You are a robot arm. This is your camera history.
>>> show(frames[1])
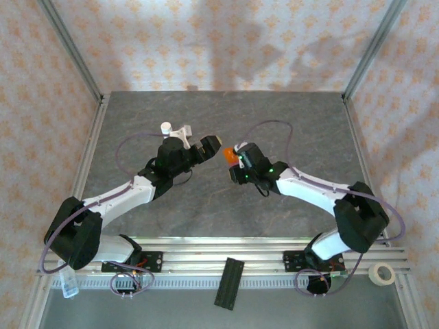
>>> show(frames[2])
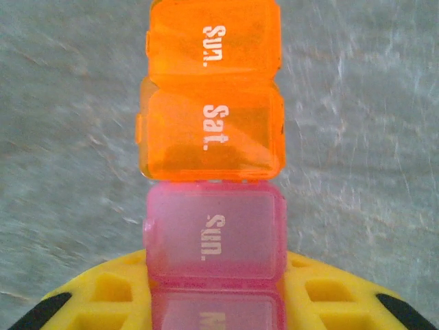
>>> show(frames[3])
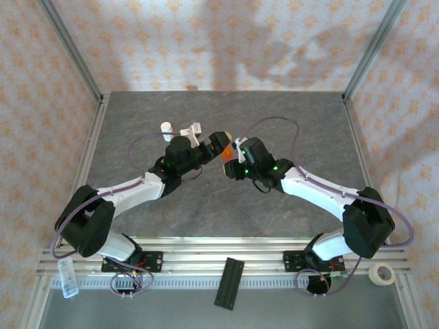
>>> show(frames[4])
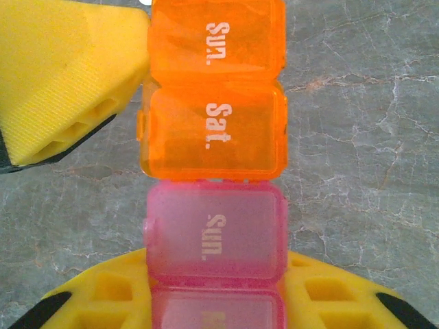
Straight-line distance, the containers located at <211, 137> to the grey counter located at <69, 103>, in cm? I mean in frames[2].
Between the containers located at <211, 137> and the grey counter located at <69, 103>, the distance is 20.7 cm.
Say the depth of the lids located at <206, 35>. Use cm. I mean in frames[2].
The lids located at <206, 35> lie at roughly 7.9 cm from the camera.
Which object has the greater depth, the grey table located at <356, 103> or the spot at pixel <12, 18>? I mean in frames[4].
In terms of distance to the camera, between the grey table located at <356, 103> and the spot at pixel <12, 18> the larger belongs to the grey table located at <356, 103>.
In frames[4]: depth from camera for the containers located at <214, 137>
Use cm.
The containers located at <214, 137> are at a depth of 7.2 cm.
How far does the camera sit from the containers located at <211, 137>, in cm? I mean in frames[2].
The z-distance from the camera to the containers located at <211, 137> is 7.3 cm.
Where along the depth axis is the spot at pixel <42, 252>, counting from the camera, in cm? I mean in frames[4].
From where the picture was taken, the spot at pixel <42, 252> is about 28.1 cm away.
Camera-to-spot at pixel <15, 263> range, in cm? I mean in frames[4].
The z-distance from the camera to the spot at pixel <15, 263> is 28.9 cm.
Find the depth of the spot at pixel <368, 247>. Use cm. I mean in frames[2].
The camera sees the spot at pixel <368, 247> at a depth of 17.0 cm.
